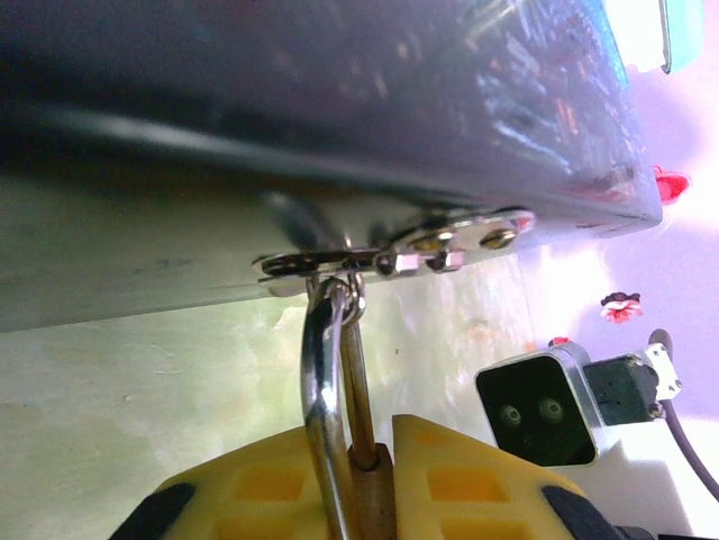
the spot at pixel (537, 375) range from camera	17 centimeters.
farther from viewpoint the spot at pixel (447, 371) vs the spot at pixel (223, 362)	The spot at pixel (447, 371).
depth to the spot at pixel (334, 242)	5 centimeters.
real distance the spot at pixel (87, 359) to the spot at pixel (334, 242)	8 centimeters.
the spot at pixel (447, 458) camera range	7 centimeters.
